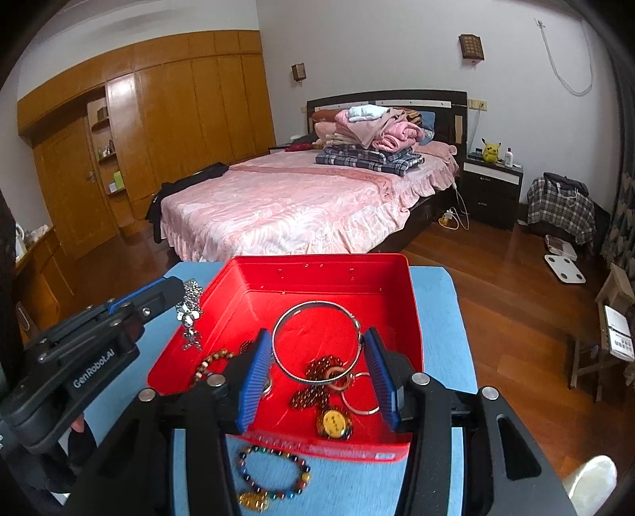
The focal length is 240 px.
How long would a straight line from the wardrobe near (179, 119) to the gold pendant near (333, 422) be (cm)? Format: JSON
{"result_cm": 334.6}
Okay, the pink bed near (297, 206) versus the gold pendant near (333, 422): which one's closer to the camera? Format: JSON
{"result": "gold pendant"}
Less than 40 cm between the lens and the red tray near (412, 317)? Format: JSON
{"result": true}
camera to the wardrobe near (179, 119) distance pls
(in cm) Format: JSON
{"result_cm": 222.6}
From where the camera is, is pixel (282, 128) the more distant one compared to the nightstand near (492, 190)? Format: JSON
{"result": true}
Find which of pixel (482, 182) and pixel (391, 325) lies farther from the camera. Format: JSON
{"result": "pixel (482, 182)"}
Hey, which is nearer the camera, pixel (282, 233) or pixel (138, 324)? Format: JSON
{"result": "pixel (138, 324)"}
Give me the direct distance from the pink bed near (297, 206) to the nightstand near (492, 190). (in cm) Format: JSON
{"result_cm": 146.8}
